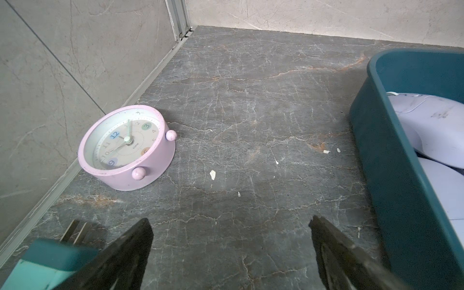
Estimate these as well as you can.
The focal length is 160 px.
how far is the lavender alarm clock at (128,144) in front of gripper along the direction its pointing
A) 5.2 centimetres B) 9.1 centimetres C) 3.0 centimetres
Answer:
B
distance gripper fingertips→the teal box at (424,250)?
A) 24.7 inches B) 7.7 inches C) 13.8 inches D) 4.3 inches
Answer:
D
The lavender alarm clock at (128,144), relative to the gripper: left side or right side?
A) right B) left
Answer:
B
